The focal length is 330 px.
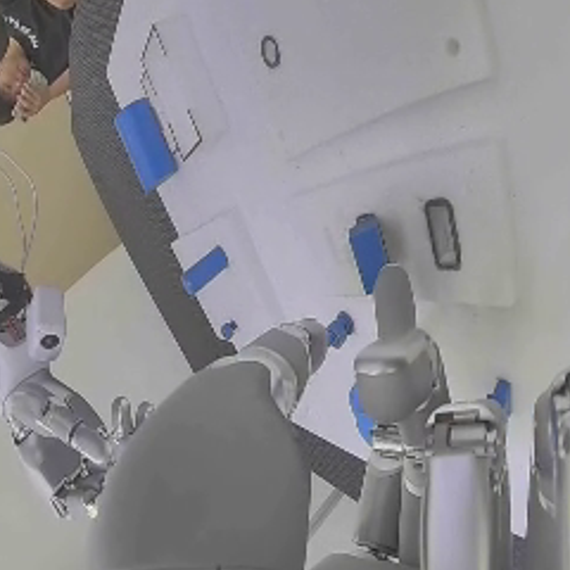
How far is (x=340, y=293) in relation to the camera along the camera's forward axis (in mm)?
184

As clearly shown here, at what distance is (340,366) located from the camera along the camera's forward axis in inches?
8.82

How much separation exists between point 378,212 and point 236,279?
0.517 feet

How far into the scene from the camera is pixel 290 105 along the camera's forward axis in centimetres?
14.8

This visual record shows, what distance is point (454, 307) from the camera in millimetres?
129

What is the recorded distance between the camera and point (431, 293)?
0.13 m

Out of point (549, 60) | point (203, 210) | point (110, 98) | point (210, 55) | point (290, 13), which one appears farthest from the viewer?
point (110, 98)

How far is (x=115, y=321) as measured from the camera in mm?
1520

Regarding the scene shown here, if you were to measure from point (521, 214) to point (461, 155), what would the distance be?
0.03m

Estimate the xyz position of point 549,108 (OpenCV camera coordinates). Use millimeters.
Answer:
(74, -47, 71)

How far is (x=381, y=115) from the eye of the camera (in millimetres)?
114

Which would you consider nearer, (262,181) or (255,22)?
(255,22)

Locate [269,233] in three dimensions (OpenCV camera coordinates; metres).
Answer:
(-0.011, -0.027, 0.219)

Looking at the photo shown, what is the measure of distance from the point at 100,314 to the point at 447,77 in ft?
5.66

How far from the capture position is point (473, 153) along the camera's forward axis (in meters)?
0.09

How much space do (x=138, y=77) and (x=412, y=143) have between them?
25.3 centimetres

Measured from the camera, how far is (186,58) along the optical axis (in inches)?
7.22

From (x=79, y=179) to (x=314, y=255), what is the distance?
1604 mm

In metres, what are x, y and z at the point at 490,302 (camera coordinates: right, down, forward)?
(0.078, 0.003, 0.108)

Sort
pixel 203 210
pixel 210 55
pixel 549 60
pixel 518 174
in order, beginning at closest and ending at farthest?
pixel 549 60 < pixel 518 174 < pixel 210 55 < pixel 203 210

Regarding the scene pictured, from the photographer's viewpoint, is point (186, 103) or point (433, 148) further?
point (186, 103)

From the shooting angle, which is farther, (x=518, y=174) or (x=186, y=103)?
(x=186, y=103)

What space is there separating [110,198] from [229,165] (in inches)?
17.87
